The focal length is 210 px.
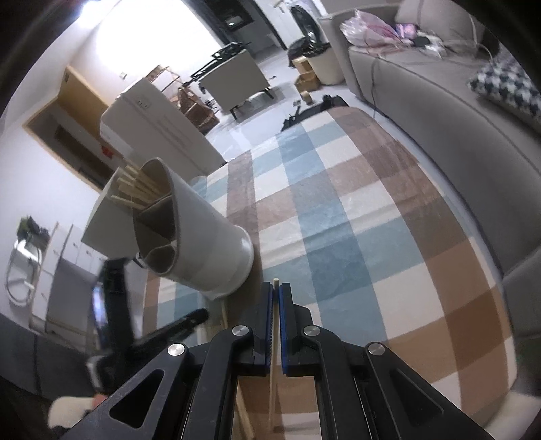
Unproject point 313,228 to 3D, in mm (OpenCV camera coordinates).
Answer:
(48, -9, 270)

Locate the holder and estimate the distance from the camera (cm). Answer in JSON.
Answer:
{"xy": [210, 247], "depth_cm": 22.3}

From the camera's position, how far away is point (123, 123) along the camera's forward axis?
618mm

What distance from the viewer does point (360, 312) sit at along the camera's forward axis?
19.3cm

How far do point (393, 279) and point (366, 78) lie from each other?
85.4 centimetres

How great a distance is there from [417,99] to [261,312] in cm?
65.5

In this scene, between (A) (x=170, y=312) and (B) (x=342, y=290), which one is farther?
(A) (x=170, y=312)

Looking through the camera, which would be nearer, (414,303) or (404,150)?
(414,303)

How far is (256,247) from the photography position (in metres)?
0.301

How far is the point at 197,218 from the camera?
0.688 feet

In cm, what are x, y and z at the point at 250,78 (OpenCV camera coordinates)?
(-19.6, -118.2, 123.5)

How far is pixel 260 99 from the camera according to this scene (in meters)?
1.517

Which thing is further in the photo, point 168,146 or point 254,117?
point 254,117

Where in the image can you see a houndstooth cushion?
(504, 84)

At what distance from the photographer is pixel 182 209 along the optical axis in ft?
0.625

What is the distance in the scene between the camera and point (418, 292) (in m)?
0.171

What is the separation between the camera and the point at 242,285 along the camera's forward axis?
281 millimetres

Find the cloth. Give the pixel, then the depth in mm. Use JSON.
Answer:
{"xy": [355, 237], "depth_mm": 235}

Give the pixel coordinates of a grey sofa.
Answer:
[456,111]

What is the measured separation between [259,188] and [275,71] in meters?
2.289

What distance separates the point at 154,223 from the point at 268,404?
26.4cm
